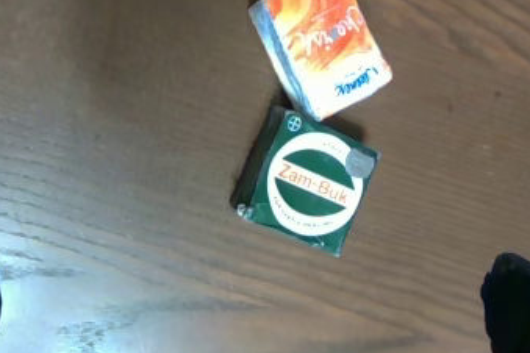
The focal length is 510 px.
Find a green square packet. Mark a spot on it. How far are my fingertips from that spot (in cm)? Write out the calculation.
Where the fingertips would meet: pixel (231, 283), depth ≈ 9.5 cm
Green square packet: pixel (307, 171), depth ≈ 26.9 cm
Ahead = object depth − fingertip depth = 26.9 − 9.5 = 17.4 cm
Right of the fingertips ≈ 3.8 cm
Down from the fingertips ≈ 0.2 cm
Distance = √(ahead² + right² + down²) = √(17.4² + 3.8² + 0.2²) = 17.8 cm
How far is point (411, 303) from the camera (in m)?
0.318
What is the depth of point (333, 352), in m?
0.302
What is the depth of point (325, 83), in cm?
26.6
